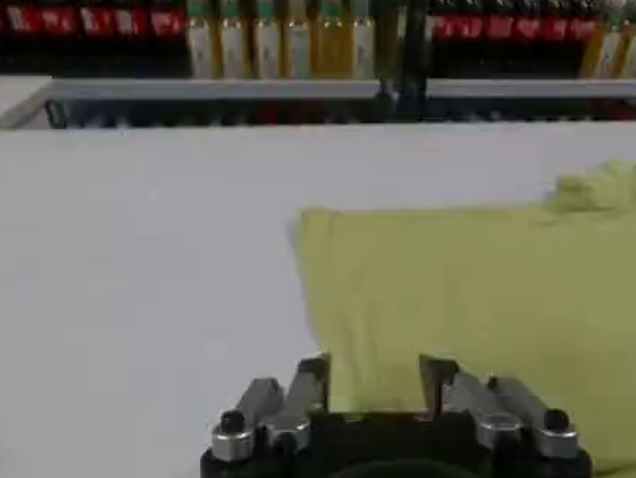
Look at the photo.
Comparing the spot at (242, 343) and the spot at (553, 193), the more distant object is the spot at (553, 193).
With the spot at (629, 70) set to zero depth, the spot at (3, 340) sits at -876 millimetres.
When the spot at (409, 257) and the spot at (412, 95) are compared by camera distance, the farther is the spot at (412, 95).
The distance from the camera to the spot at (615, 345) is 320 millimetres.
